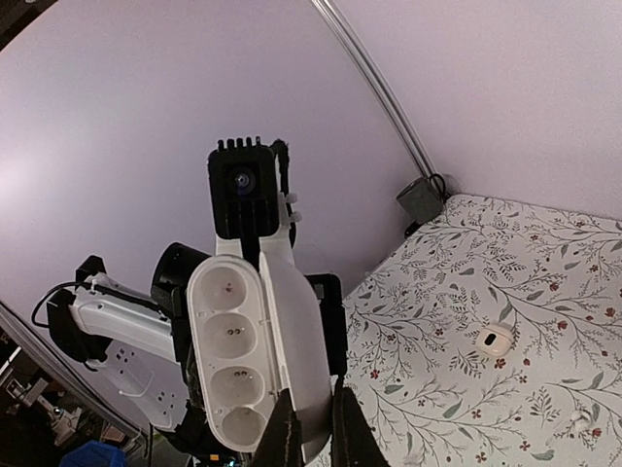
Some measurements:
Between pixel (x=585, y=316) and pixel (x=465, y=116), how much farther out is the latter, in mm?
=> 250 millimetres
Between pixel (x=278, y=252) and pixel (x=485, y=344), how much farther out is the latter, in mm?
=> 214 millimetres
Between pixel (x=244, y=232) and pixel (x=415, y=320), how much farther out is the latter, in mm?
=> 372 millimetres
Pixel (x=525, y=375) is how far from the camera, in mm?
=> 344 millimetres
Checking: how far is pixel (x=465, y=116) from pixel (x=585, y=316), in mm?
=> 433 millimetres
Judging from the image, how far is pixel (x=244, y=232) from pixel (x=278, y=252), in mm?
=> 23 millimetres
